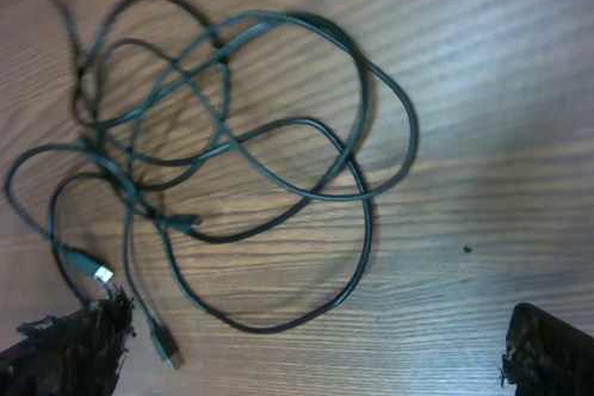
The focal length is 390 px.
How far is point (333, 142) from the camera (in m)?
0.24
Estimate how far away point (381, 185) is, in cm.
22.5
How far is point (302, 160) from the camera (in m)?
0.26
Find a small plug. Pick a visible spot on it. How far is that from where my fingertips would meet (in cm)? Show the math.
Where the fingertips would meet: at (320, 321), depth ≈ 9.5 cm
Small plug: at (164, 341), depth ≈ 32.8 cm
Forward = object depth - fingertip depth = 32.8 - 9.5 = 23.3 cm
Right of the fingertips ≈ -13.4 cm
Down from the fingertips ≈ 10.4 cm
Straight-line distance = √(forward² + right² + down²) = √(23.3² + (-13.4)² + 10.4²) = 28.8 cm
